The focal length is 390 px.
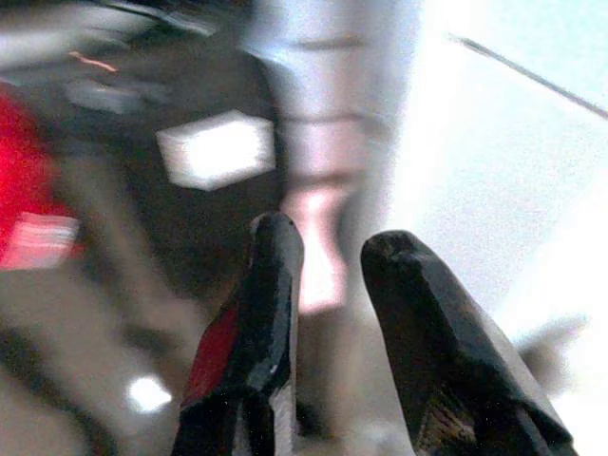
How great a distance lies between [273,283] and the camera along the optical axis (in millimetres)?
71

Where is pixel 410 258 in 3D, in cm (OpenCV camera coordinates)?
(2.1, 0.7, 7.7)

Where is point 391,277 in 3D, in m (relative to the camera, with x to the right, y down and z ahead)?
(0.018, 0.011, 0.079)

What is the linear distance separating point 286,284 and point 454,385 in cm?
3.3

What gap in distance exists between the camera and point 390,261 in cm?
8.0

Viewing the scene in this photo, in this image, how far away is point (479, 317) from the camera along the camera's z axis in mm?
66

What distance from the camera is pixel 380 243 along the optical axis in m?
0.093

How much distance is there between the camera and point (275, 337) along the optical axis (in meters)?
0.061

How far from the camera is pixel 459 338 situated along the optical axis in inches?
2.44

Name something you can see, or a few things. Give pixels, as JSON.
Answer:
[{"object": "red garment", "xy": [24, 180]}]

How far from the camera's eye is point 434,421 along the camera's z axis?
0.211 feet

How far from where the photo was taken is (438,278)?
7.3cm

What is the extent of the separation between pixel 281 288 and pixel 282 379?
0.056ft
